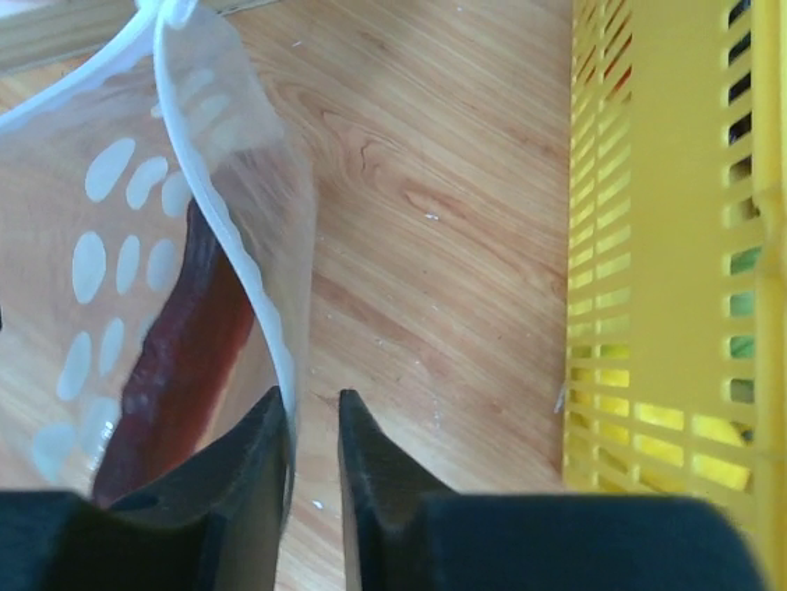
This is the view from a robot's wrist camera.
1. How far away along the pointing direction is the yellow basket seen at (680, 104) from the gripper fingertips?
14.9cm
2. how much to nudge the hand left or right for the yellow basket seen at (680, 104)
15.8cm right
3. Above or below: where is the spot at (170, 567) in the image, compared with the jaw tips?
below
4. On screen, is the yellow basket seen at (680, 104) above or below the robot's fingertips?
above
